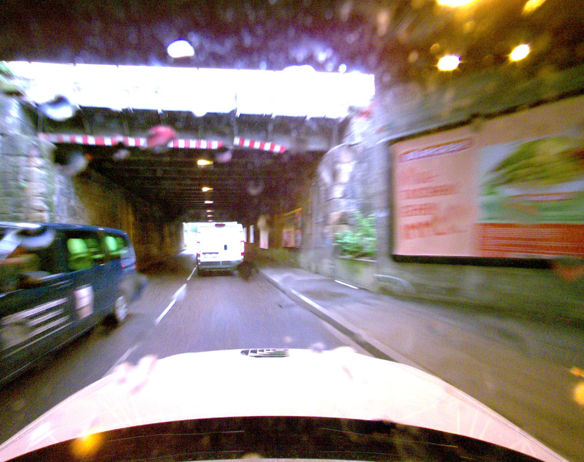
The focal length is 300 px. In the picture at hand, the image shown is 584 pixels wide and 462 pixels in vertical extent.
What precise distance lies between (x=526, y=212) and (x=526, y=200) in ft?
0.69

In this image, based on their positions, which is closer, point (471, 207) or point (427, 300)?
point (471, 207)

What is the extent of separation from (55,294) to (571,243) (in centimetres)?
752

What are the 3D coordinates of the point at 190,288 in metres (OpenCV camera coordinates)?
(-3.40, 1.86, 9.40)

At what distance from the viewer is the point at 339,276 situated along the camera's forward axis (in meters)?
9.50

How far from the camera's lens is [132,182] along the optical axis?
14.6 meters

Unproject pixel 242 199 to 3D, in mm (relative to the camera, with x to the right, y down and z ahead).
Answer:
(-3890, -2332, 22169)

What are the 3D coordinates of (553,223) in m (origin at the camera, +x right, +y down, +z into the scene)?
(4.31, -0.11, 5.45)

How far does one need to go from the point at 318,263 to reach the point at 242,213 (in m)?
23.8

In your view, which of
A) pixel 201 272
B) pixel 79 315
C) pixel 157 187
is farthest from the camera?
pixel 157 187

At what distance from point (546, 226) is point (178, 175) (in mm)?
13204

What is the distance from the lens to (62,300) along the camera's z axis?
3.32m

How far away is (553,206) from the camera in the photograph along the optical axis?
5.43 meters

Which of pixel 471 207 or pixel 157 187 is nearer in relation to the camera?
pixel 471 207

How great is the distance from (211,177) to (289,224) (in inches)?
181

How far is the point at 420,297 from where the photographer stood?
22.4 feet

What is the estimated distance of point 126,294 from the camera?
18.0ft

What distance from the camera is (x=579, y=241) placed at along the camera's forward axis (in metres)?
5.21

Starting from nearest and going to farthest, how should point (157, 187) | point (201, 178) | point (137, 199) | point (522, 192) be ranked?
point (522, 192) < point (201, 178) < point (157, 187) < point (137, 199)

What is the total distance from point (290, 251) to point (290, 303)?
27.0ft

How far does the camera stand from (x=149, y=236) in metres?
21.1

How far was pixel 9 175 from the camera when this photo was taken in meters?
7.52

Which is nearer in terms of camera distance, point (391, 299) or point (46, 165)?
point (391, 299)
